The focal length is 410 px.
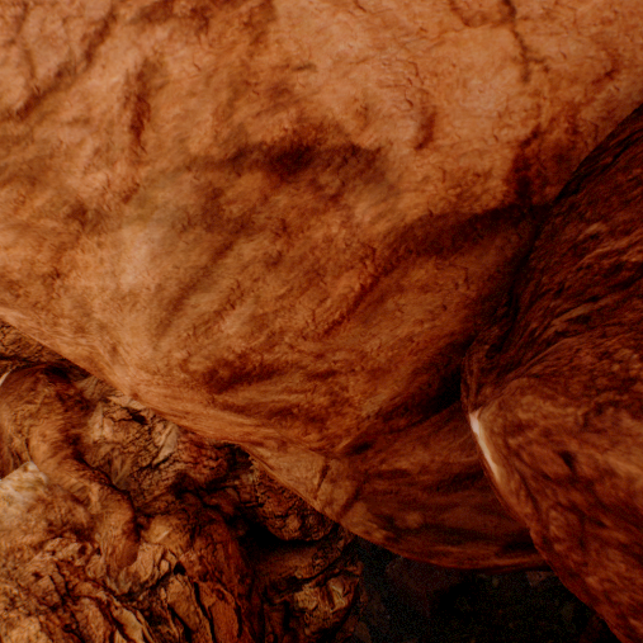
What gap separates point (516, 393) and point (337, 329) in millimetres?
2182

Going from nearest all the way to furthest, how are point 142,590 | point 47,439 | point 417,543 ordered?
point 417,543 → point 142,590 → point 47,439

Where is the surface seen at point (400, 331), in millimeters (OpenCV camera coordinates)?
(937, 125, 4847)

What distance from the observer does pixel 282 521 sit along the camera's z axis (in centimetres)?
1404

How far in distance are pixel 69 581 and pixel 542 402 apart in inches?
483

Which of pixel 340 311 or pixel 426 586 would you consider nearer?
pixel 340 311

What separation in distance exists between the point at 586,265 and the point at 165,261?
4.34 meters

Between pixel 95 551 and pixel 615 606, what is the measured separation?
12.1 metres

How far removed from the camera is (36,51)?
4.11 meters

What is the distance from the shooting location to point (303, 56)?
12.4 feet

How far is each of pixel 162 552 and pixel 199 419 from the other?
705cm

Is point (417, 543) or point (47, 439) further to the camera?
point (47, 439)

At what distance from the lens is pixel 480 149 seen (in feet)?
13.3

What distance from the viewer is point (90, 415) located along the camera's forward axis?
13170 mm

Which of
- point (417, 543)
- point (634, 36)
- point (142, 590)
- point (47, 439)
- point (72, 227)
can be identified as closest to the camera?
point (634, 36)

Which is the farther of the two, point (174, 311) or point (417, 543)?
point (417, 543)

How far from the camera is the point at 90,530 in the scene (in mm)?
11019

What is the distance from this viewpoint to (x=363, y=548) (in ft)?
98.2

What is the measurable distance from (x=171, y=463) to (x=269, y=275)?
1076 centimetres

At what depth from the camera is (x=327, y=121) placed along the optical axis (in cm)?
391

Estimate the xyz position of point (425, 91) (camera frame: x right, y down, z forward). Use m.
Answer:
(0.99, -2.19, 3.91)

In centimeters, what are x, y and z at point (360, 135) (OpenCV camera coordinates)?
(38, -181, 398)

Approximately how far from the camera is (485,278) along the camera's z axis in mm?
4350
